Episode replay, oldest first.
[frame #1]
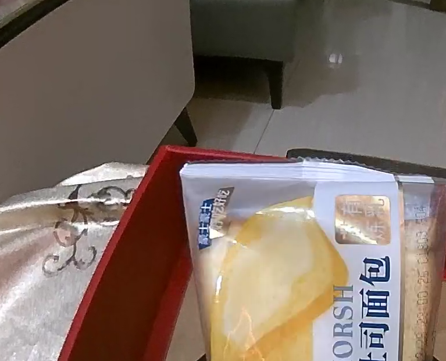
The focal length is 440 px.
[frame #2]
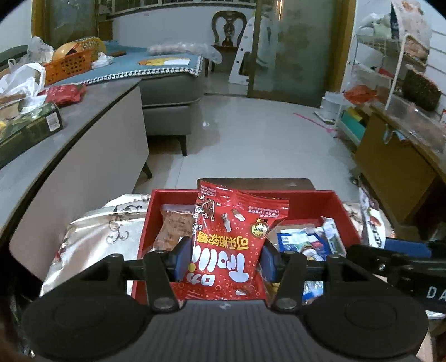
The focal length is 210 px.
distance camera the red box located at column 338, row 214 The red box located at column 338, row 214 sits about 287 mm away.
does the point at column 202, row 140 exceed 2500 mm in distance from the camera no
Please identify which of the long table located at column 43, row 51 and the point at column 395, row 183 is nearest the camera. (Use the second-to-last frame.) The nearer one is the point at column 395, row 183.
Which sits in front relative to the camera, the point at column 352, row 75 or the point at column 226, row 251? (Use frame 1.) The point at column 226, row 251, I think.
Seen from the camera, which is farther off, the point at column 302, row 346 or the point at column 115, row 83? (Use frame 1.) The point at column 115, row 83 sits farther back.
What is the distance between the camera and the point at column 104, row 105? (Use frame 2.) 378 mm from the camera.
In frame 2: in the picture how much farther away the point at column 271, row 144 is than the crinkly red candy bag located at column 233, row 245 Around 936 mm, I think.
